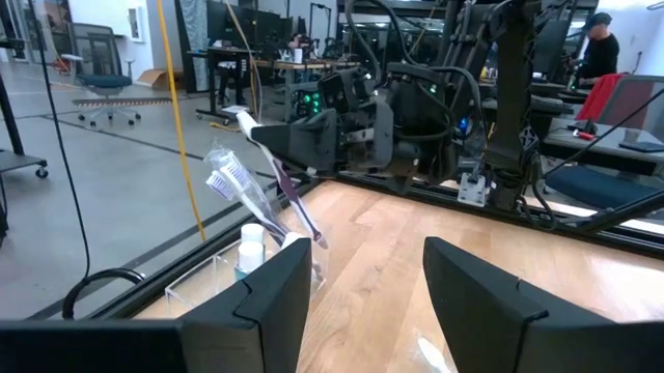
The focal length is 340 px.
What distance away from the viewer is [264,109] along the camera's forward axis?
478.7 cm

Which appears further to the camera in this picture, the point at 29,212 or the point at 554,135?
the point at 29,212

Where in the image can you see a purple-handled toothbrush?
(294, 197)

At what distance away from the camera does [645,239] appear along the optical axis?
0.581m

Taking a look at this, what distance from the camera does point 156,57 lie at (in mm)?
5073

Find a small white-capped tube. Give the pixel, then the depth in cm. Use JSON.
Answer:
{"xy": [250, 246], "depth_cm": 31.1}

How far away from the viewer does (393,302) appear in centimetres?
40.2

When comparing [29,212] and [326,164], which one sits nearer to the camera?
[326,164]

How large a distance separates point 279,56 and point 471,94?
13.690 feet

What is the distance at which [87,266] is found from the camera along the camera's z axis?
62.64 inches

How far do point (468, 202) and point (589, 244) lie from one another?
0.684 feet

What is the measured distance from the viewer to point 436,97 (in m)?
0.377

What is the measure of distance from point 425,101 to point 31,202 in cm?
270.1

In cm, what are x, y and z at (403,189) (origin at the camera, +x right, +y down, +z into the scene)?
(8.7, -0.1, 43.2)

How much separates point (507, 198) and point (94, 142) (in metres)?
3.761

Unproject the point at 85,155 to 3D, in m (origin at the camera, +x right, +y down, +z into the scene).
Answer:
(-2.186, -0.300, 2.917)

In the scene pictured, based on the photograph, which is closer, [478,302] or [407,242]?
[478,302]

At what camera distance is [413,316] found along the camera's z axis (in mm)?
383

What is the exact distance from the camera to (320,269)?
0.444 meters
